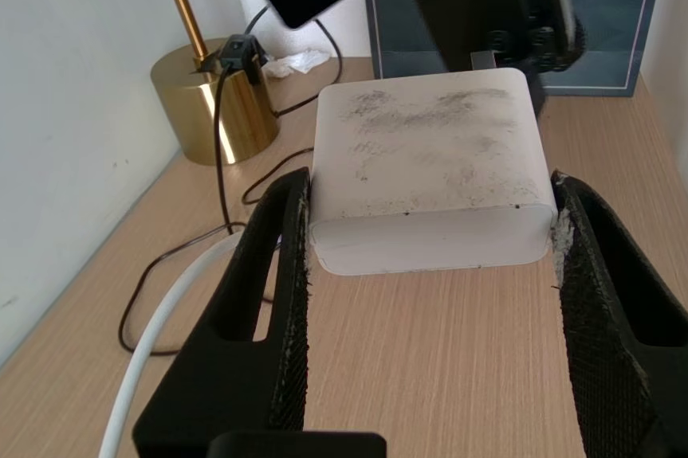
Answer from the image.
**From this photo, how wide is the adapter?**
5.6 centimeters

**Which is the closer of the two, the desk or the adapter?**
the adapter

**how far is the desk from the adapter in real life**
29.6 centimeters

